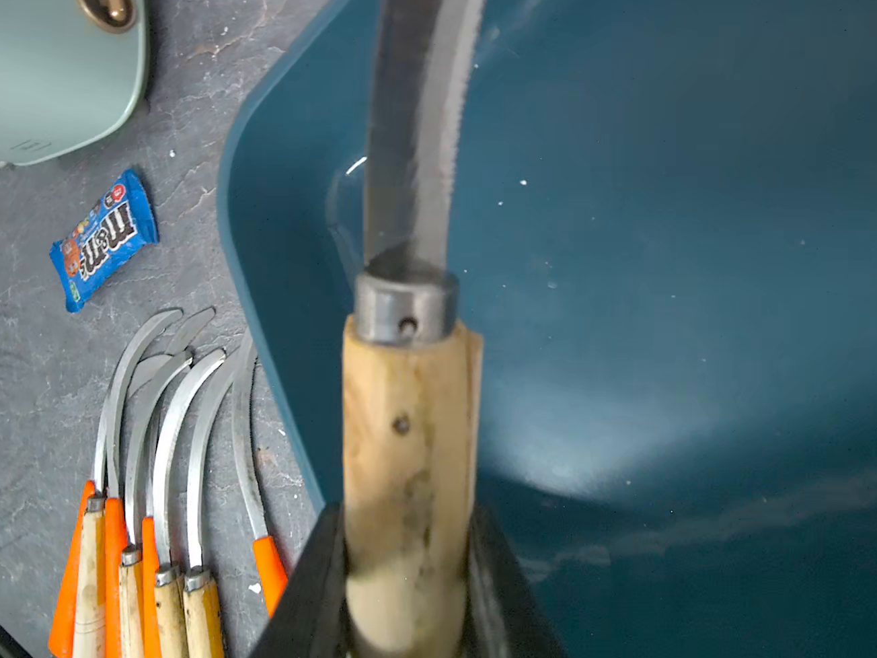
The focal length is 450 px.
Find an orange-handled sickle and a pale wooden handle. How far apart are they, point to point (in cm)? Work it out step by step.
Orange-handled sickle: pixel (115, 519), depth ≈ 36.5 cm
Pale wooden handle: pixel (411, 390), depth ≈ 6.5 cm
Gap in the image plane ≈ 29.2 cm
Depth gap = 36.5 - 6.5 = 30.0 cm
Straight-line distance = sqrt(gap in the image plane^2 + depth gap^2) = sqrt(29.2^2 + 30.0^2) = 41.9 cm
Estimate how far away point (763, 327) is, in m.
0.163
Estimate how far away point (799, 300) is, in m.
0.158
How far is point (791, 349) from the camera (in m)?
0.159
